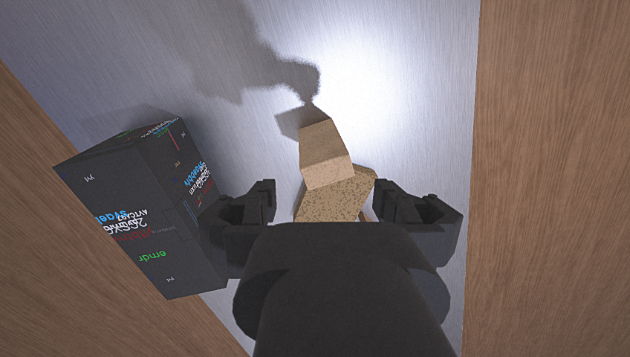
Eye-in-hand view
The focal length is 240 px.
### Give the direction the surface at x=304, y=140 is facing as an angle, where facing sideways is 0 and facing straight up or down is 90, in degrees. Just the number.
0

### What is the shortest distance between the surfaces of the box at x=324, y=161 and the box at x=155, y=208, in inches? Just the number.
5

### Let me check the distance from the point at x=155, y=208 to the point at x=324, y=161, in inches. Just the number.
7

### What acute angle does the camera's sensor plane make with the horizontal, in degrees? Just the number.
29

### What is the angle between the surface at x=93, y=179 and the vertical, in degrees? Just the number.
90

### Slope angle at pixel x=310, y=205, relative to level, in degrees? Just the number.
0

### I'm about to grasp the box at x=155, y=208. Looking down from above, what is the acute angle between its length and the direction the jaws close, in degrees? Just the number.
77

